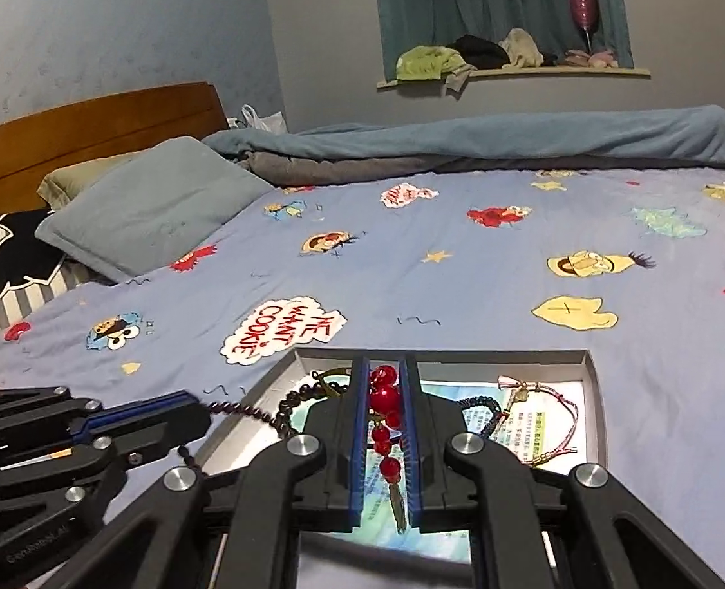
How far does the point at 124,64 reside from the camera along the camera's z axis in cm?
123.9

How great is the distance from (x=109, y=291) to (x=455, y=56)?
2061 mm

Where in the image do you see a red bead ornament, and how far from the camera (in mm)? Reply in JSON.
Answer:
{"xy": [385, 399], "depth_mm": 107}

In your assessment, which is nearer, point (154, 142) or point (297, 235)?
point (297, 235)

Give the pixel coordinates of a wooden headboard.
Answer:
(31, 140)

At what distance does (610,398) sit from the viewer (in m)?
0.278

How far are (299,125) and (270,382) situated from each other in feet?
7.834

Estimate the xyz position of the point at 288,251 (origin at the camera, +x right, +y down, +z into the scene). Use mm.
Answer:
(-149, -86, 783)

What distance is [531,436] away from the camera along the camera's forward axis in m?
0.272

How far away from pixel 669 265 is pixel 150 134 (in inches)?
66.62

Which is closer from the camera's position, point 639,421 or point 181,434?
point 181,434

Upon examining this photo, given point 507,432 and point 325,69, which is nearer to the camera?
point 507,432

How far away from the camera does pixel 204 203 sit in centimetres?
105.0

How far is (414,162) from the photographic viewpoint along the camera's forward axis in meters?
1.140

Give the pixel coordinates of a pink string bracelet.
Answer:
(551, 399)

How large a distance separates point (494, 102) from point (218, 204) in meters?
1.683

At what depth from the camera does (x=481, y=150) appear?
1.070 meters

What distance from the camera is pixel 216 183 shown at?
45.37 inches

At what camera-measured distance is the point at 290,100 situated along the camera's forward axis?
2361mm

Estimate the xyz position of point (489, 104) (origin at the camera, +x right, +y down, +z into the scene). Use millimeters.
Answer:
(718, -1075, 1985)
